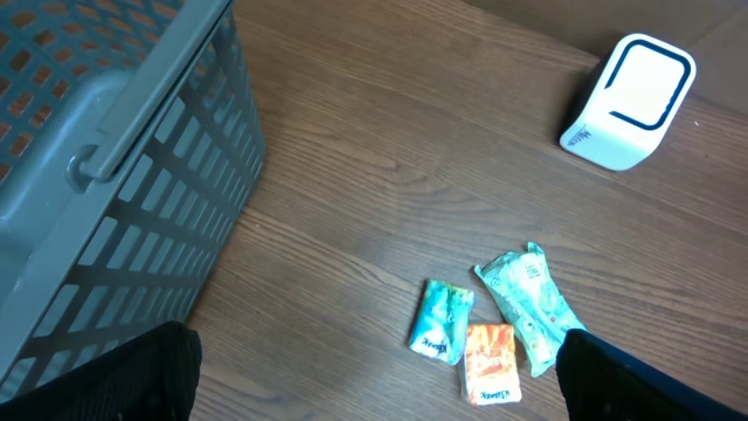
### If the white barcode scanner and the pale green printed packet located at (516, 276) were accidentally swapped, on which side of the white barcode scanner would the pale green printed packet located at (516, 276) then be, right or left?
right

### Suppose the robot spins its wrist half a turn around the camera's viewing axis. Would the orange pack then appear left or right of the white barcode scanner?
right

